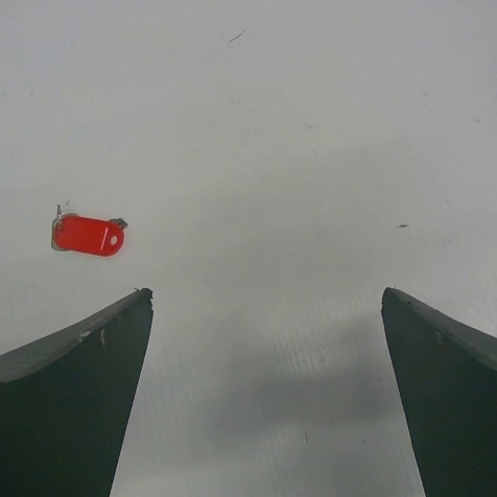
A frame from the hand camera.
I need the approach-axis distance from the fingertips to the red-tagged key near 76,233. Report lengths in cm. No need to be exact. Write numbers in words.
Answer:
nine centimetres
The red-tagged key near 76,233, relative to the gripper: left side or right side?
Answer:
left
